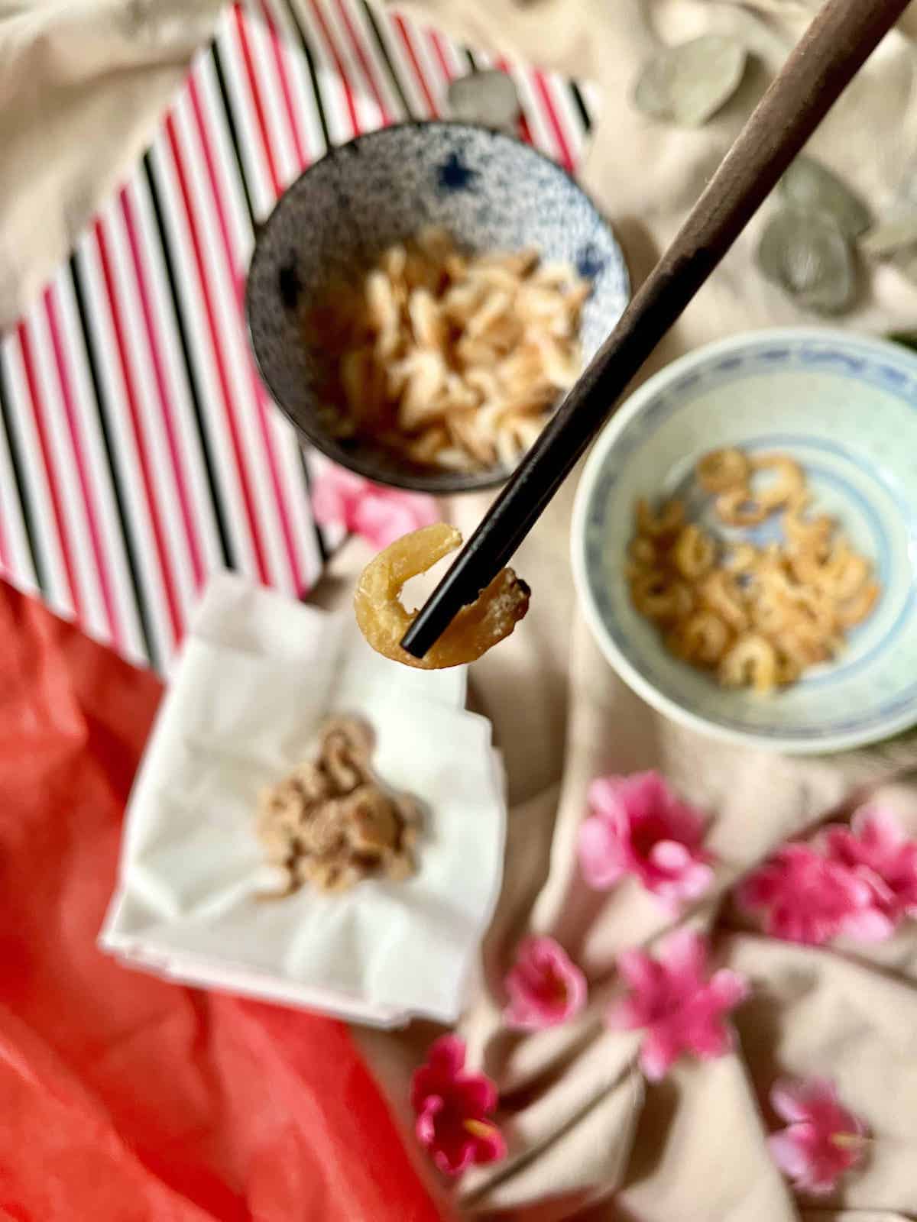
(1) Compute the depth of the folded napkin at (251, 749) in camera coordinates. Give it in mm.
Solution: 492 mm
(2) distance from camera to the pink blossom flower at (676, 1002) in mm?
Solution: 475 mm
(3) From where this photo was taken, how far away is the blue speckled ceramic bowl at (396, 211) in mm?
Solution: 490 mm
(4) Estimate how far from the lens the spot at pixel (269, 303) is. Give it in mm.
Solution: 463 mm
(5) Along the viewing direction, how far away is the spot at pixel (860, 824) in mm?
Solution: 486 mm
(6) How far would I have to move to get from the pink blossom flower at (676, 1002) to the blue speckled ceramic bowl at (396, 211) in a straight line in mm?
Solution: 260 mm
